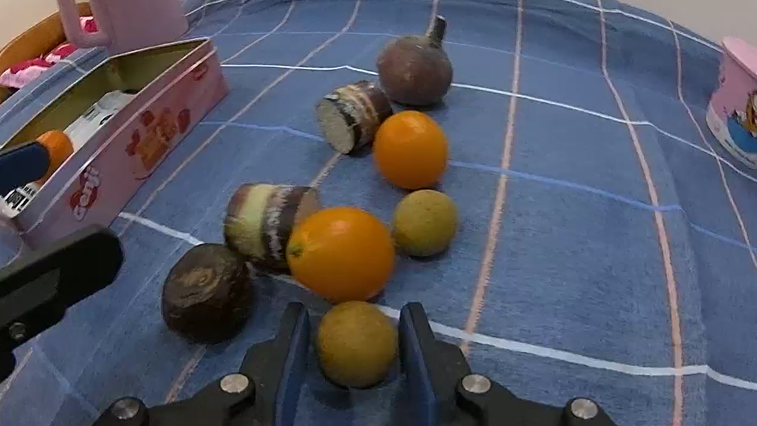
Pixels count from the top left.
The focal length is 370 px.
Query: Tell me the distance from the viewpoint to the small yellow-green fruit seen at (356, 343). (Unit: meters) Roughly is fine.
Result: I'd say 0.10 m.
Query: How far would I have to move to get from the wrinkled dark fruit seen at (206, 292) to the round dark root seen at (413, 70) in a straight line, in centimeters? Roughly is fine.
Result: 17 cm
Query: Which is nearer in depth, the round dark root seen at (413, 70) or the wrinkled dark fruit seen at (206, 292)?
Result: The wrinkled dark fruit is in front.
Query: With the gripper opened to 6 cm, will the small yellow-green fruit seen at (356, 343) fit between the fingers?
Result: Yes.
